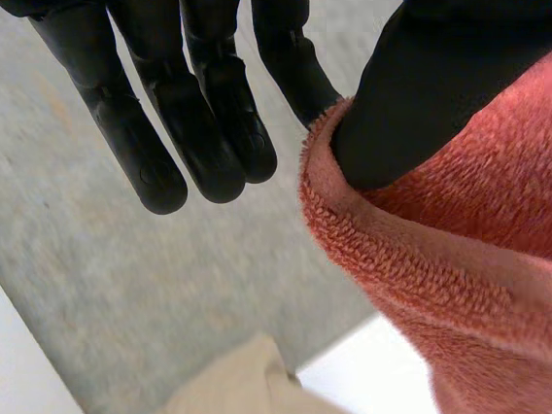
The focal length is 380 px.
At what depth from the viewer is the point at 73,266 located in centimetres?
61.7

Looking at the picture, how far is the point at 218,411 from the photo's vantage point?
0.441 m

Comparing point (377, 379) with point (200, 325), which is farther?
point (200, 325)

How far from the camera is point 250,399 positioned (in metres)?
0.433

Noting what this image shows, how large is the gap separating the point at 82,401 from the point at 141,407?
95 millimetres

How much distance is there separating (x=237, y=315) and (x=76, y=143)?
398 millimetres

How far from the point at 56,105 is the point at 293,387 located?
56.8 cm

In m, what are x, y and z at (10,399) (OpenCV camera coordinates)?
(-0.353, 0.257, 0.493)

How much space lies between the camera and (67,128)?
0.620m

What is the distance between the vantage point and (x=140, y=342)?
0.632 meters

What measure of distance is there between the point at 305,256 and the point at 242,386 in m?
0.283

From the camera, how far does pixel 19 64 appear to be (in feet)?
2.003

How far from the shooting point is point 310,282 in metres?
0.687

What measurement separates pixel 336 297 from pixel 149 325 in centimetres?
33.1

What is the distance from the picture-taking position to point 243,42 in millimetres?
677

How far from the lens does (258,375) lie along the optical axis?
456 mm

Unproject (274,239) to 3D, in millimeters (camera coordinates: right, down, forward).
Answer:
(-3, 58, 677)

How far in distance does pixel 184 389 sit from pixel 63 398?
0.227m

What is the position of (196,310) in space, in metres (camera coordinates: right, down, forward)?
(-0.136, 0.178, 0.650)

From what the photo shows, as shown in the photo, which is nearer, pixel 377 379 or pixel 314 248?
pixel 377 379
